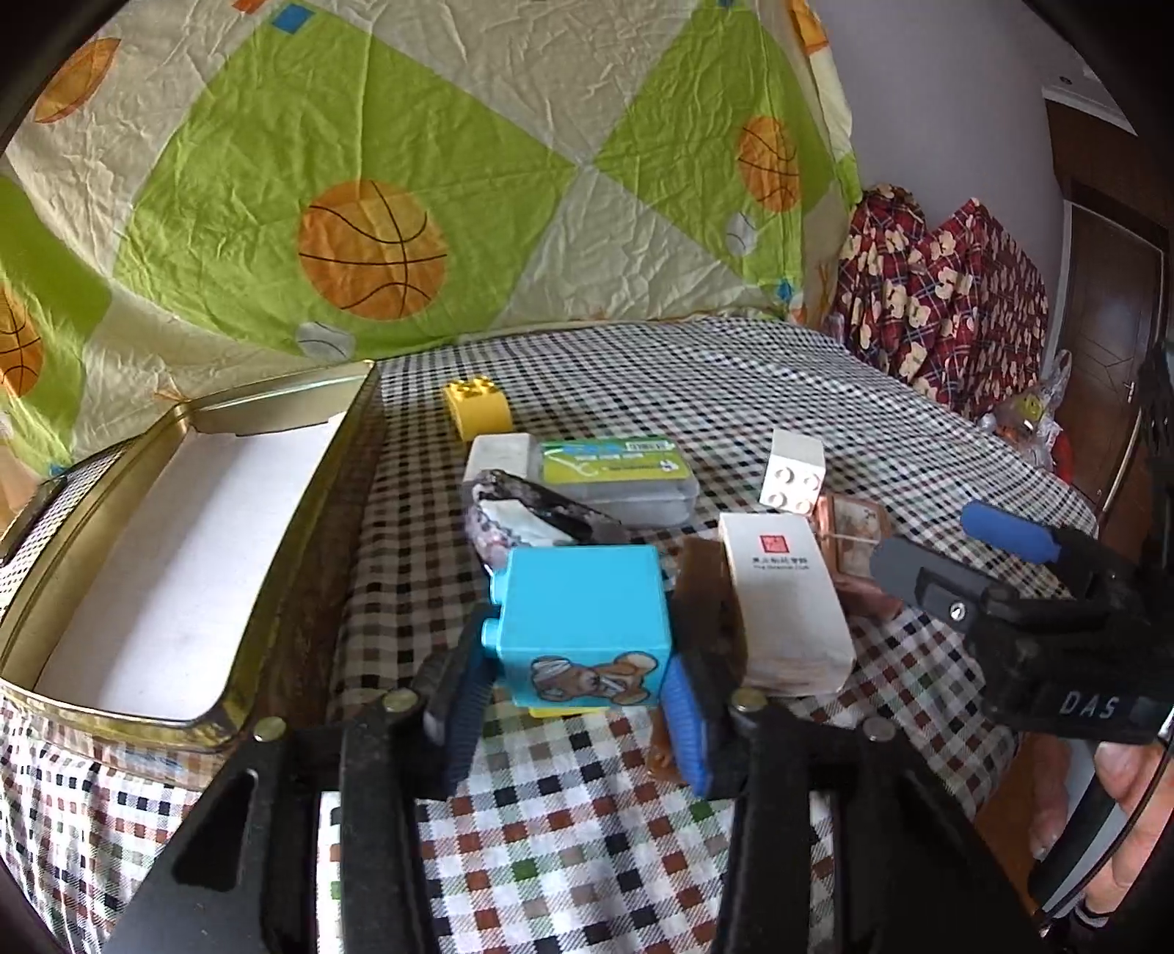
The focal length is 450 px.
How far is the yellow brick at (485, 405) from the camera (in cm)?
27.0
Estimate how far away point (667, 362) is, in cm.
43.6
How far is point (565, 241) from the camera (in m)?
0.45
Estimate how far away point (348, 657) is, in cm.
14.6
